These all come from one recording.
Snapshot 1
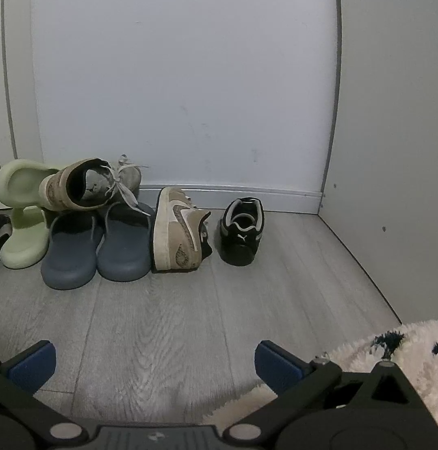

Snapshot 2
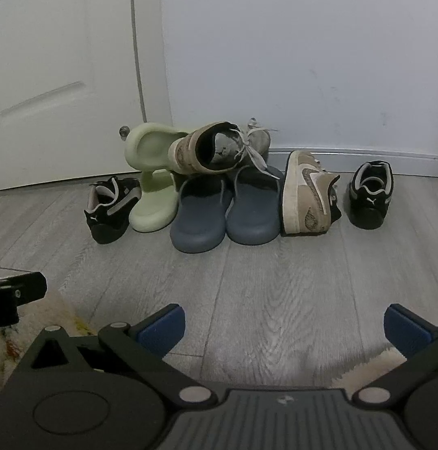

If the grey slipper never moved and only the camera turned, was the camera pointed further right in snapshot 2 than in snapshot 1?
no
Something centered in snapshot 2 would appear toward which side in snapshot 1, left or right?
left
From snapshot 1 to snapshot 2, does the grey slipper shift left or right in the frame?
right
